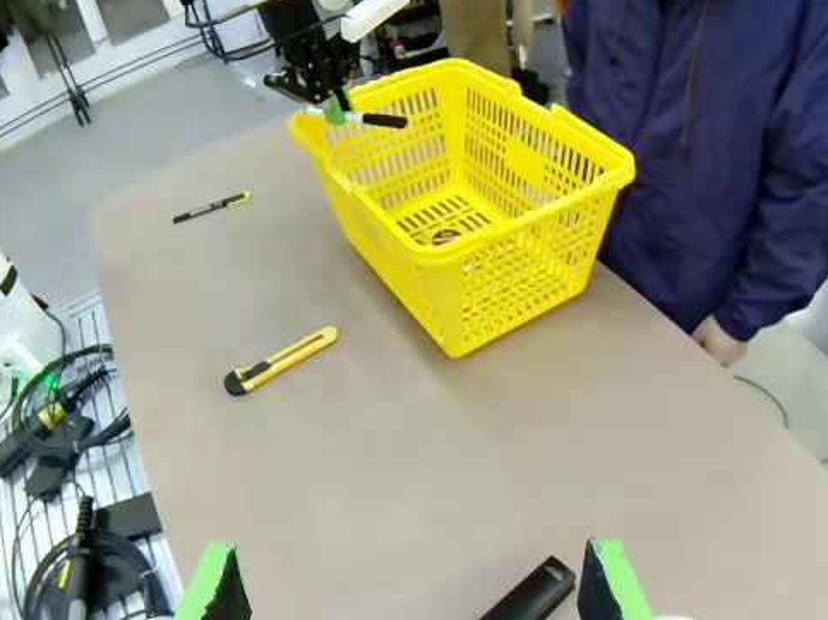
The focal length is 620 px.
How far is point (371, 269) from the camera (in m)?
0.802
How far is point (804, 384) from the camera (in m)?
1.624
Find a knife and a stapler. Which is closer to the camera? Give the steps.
Knife: pixel (280, 360), depth ~ 70.6 cm
Stapler: pixel (516, 617), depth ~ 45.5 cm
Compare the depths: 45.5 < 70.6
Answer: stapler
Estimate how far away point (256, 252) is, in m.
0.859
